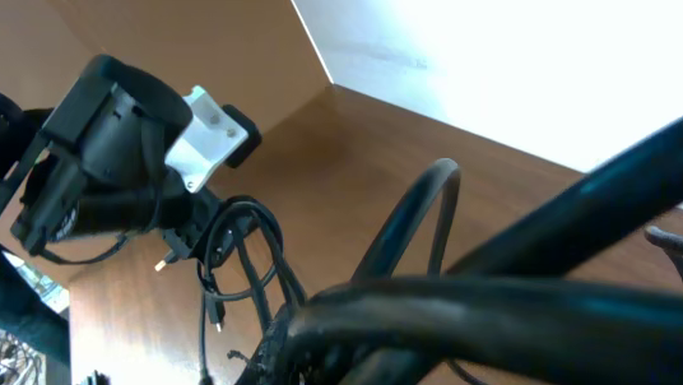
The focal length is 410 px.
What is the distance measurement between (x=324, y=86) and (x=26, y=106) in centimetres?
66.2

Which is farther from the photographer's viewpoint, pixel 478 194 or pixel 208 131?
pixel 478 194

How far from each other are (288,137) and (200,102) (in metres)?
0.661

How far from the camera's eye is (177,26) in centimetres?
84.8

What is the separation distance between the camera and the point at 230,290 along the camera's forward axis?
703 mm

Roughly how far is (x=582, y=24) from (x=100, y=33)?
0.818m

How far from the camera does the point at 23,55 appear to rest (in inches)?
28.77

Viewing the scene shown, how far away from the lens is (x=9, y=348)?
226.4cm

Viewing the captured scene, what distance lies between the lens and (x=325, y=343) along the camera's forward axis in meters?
0.067

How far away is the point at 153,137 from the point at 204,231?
0.125 m

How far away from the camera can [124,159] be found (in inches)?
9.77

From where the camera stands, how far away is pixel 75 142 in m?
0.239

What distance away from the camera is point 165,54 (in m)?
0.855

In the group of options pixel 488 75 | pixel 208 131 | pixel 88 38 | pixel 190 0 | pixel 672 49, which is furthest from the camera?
pixel 190 0

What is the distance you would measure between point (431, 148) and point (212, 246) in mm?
503

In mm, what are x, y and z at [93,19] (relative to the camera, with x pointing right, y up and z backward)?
(-481, 335, -766)

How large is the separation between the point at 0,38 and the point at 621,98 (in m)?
0.976

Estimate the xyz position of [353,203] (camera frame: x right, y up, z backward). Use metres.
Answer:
(0.020, -0.019, -0.737)

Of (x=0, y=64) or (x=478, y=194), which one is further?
(x=0, y=64)

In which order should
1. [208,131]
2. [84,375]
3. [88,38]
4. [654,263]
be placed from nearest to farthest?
[208,131] → [654,263] → [84,375] → [88,38]

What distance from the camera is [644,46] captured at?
1.398 ft

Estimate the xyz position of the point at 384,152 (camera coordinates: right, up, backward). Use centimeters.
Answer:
(8.1, 7.8, -80.4)

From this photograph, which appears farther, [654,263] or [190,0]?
[190,0]
